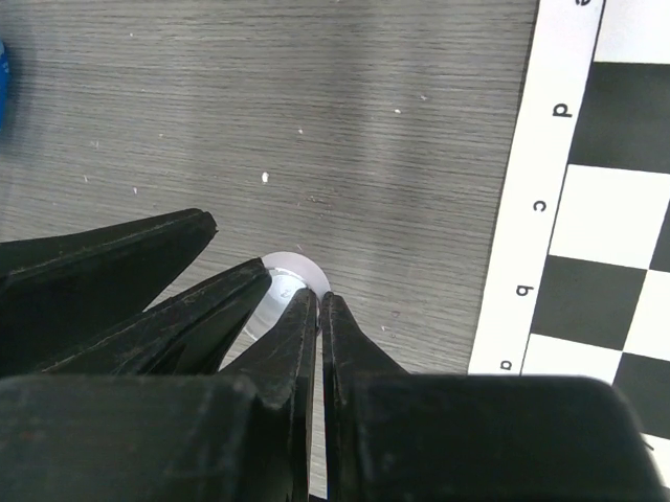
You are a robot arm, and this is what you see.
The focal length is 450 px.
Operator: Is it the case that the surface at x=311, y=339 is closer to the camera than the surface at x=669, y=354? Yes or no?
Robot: yes
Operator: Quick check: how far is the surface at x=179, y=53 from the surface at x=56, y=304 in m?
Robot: 0.150
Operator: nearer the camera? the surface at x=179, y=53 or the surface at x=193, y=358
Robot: surface at x=193, y=358
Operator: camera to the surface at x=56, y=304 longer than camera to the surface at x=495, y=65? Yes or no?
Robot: no
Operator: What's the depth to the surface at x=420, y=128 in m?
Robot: 0.190
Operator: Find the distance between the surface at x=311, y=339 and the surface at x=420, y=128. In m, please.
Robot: 0.120
